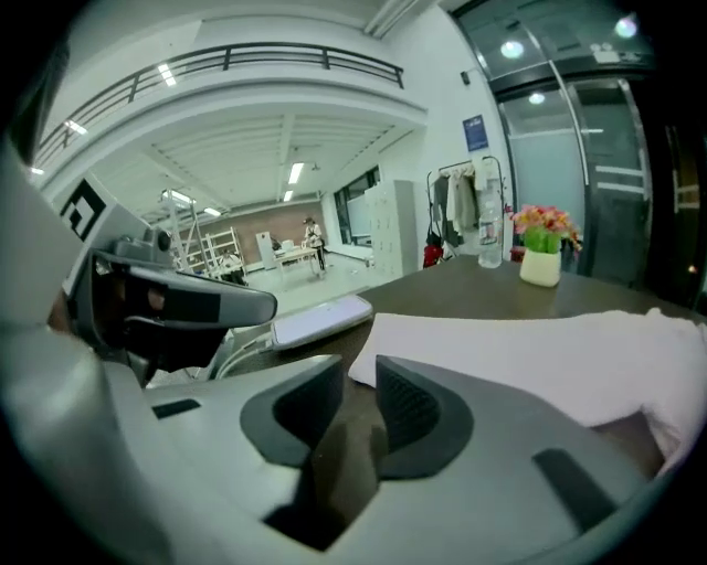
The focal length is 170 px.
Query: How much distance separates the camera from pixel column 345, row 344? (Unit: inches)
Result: 9.3 in.
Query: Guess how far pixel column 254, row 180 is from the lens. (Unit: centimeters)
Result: 350.9 cm.
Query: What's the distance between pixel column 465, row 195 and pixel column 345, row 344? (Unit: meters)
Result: 2.012 m.
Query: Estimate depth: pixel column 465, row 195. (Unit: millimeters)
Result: 1516 mm.
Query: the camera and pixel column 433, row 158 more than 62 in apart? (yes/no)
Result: Yes.
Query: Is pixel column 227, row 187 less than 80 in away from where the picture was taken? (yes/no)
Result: No.
